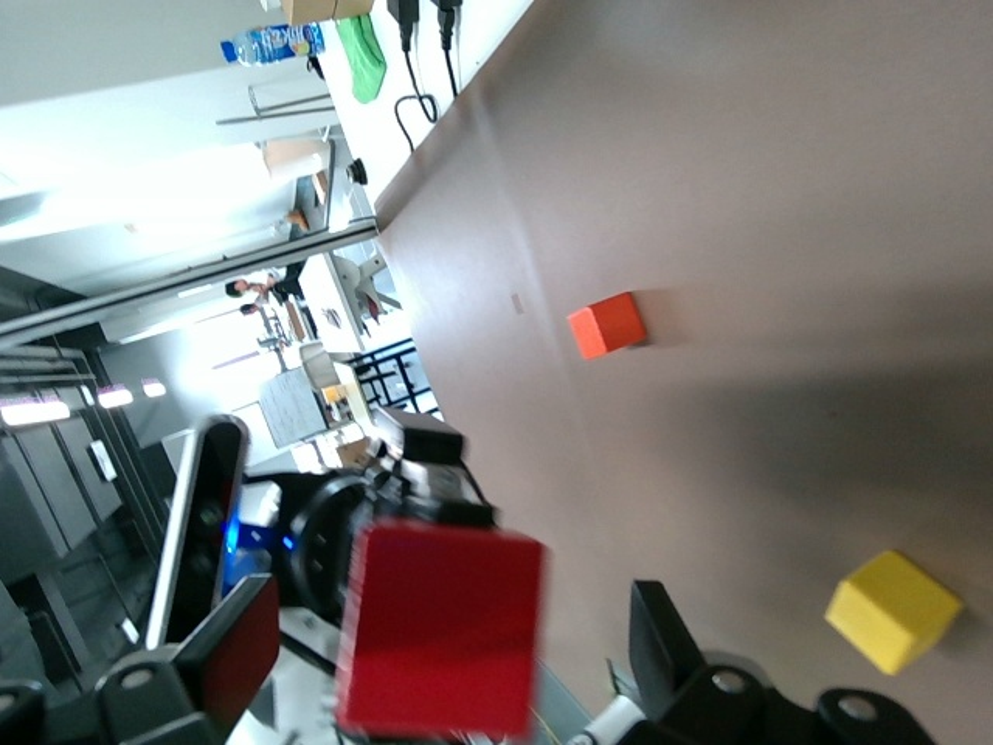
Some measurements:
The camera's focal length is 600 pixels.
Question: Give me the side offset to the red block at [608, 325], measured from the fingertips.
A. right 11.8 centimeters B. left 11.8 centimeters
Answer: A.

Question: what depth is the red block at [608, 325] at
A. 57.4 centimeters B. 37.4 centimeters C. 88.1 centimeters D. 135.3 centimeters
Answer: A.

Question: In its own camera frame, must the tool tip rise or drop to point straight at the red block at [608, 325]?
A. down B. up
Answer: B.

